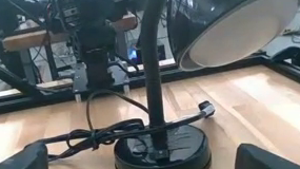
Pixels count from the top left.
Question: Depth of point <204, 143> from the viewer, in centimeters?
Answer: Around 43.0 centimeters

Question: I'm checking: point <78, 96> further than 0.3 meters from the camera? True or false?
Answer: True

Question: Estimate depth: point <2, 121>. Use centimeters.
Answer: Around 68.5 centimeters

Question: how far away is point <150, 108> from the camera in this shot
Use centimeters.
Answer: Around 46.6 centimeters

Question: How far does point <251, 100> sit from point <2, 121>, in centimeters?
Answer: Around 48.9 centimeters

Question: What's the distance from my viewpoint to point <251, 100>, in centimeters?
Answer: Around 61.4 centimeters

